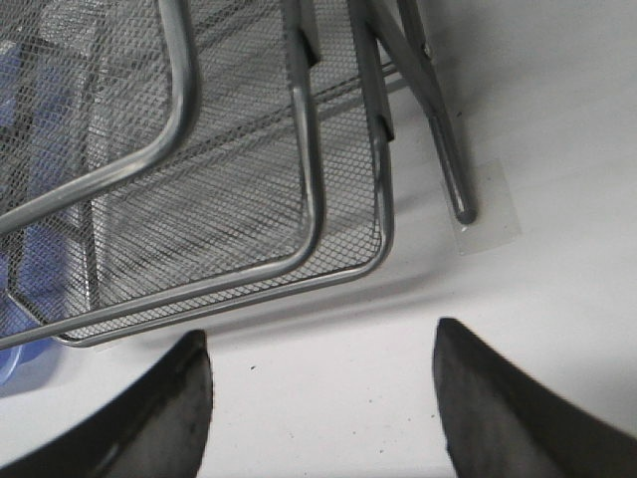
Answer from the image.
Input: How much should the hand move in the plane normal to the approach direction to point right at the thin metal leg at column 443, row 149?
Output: The gripper should go 6.1 cm to the right and 2.0 cm up.
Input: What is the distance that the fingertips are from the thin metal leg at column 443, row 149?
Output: That's about 16.4 cm.
